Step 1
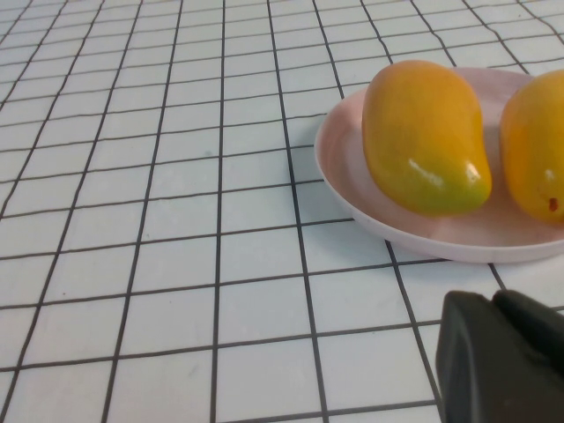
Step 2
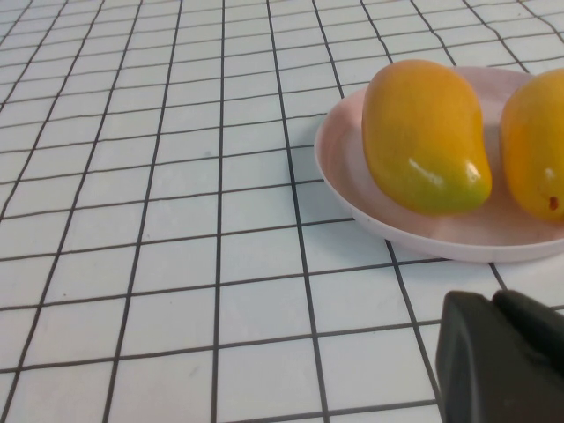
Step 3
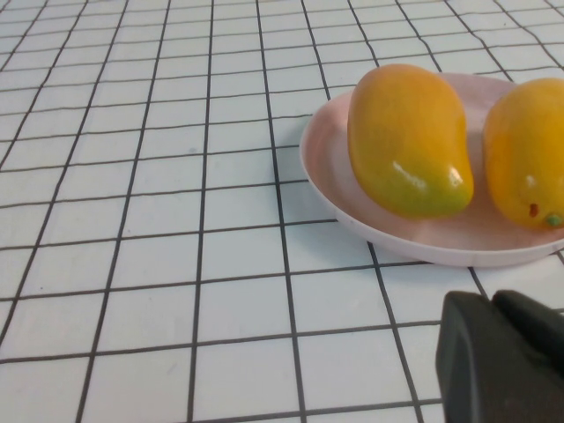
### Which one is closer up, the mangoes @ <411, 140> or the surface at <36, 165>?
The mangoes @ <411, 140>

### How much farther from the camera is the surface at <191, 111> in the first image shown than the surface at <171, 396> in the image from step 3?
19.0 cm

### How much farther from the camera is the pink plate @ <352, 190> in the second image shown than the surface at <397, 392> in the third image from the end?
9.7 cm

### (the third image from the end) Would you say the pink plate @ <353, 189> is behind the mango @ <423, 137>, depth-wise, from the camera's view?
Yes

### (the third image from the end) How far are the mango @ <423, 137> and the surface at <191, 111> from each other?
21.5 cm

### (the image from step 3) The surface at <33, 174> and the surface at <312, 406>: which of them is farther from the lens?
The surface at <33, 174>

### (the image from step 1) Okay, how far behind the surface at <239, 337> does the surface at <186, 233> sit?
6.0 cm

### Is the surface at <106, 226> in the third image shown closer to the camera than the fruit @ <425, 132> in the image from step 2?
No

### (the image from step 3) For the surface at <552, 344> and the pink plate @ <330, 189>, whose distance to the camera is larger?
The pink plate @ <330, 189>

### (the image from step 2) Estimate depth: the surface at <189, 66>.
48.9 cm

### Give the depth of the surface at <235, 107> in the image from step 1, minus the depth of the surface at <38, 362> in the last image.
17.1 cm

